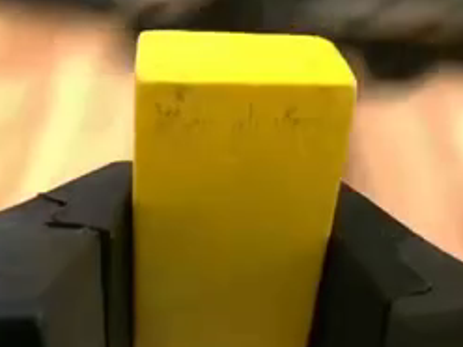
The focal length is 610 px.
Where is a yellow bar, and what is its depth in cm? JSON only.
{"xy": [245, 96], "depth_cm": 6.9}
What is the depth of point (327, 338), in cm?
6.4
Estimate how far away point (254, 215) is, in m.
0.075
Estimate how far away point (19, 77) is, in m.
0.490
